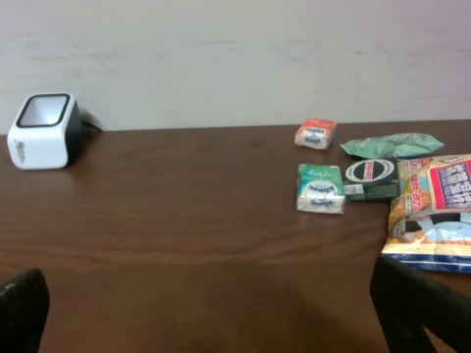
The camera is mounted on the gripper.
Q: Would a ruler show the white barcode scanner at x=45, y=130 as wider than 64 mm? (Y/N)
A: Y
Q: Is the snack bag at x=316, y=131's width under 20 mm? (Y/N)
A: N
Q: How far is the light green snack packet at x=401, y=145 to the snack bag at x=316, y=131?
A: 126 mm
